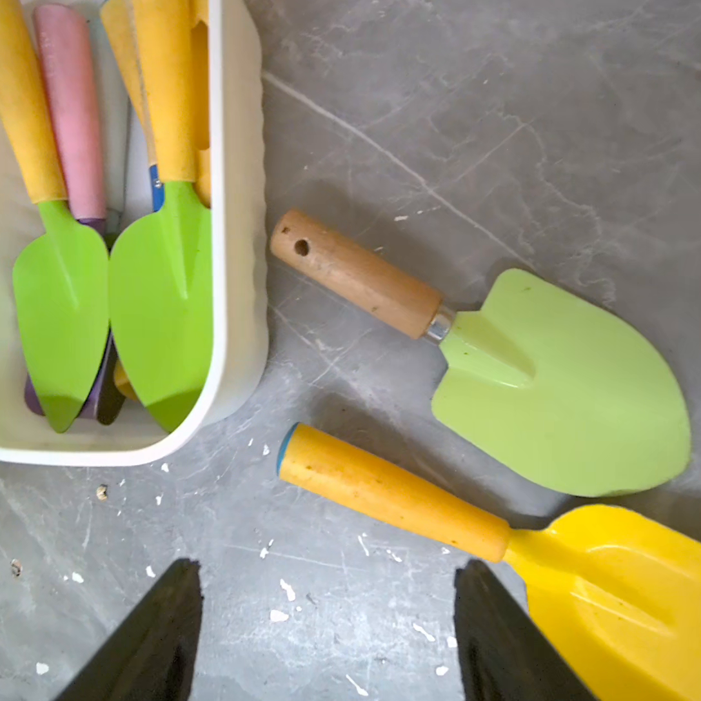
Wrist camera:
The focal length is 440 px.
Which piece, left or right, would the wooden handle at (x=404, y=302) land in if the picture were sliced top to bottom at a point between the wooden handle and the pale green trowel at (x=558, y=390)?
left

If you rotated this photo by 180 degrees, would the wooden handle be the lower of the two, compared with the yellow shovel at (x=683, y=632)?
yes

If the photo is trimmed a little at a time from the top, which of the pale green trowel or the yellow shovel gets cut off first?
the pale green trowel

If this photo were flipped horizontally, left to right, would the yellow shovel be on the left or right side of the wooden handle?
left

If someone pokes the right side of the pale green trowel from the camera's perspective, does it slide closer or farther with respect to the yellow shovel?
farther

